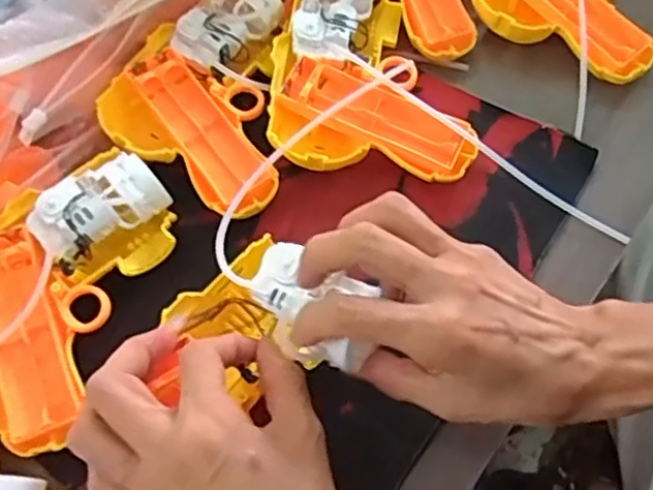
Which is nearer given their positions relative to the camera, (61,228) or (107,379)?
(107,379)

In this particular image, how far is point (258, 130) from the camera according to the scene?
0.41 m

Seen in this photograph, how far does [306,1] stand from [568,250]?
0.22 m

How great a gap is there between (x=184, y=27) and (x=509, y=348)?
28.6 cm

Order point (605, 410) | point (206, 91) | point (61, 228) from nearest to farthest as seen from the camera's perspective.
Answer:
point (605, 410) → point (61, 228) → point (206, 91)

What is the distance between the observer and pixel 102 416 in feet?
0.97

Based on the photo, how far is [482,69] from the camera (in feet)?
1.42

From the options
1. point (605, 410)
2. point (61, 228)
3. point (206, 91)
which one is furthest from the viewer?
point (206, 91)

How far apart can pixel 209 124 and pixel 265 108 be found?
1.38 inches

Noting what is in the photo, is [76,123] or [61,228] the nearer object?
[61,228]

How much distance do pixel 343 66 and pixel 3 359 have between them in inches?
9.64

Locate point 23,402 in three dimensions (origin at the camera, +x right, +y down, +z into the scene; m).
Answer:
(-0.151, 0.078, 0.356)

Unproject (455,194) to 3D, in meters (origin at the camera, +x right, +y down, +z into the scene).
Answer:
(0.076, -0.030, 0.398)

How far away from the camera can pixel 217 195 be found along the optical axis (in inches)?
15.57

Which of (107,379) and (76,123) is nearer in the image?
(107,379)

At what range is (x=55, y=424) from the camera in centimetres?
35.1

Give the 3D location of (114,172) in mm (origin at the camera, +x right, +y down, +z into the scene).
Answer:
(-116, -40, 383)

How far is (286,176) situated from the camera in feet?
1.35

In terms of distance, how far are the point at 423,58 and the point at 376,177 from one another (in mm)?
97

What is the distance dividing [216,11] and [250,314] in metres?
0.21

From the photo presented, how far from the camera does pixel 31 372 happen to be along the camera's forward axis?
0.36 m

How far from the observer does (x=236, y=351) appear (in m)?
0.33

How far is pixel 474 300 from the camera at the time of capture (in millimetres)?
279
